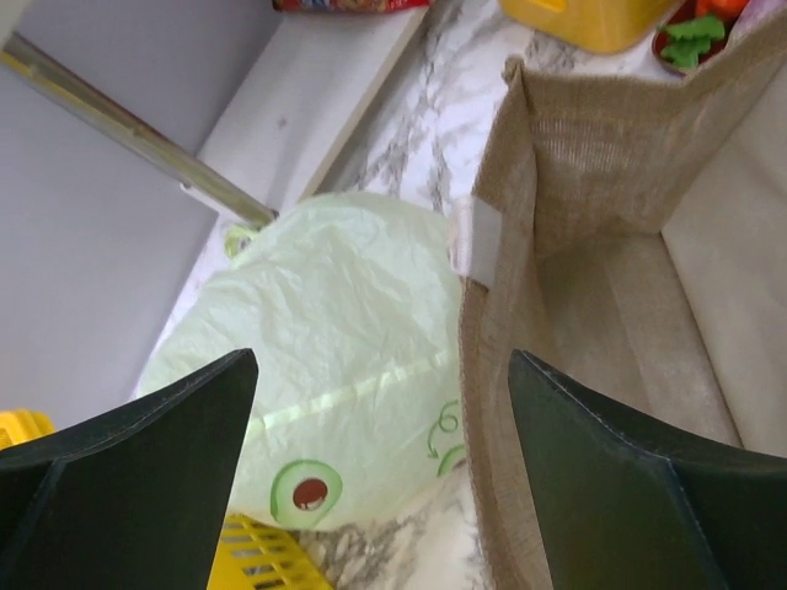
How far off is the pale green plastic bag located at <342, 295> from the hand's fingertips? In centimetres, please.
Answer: Estimated at 22.5 centimetres.
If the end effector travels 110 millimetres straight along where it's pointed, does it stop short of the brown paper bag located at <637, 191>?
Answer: Yep.
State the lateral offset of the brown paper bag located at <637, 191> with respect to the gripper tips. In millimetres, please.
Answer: 156 millimetres right, more or less.
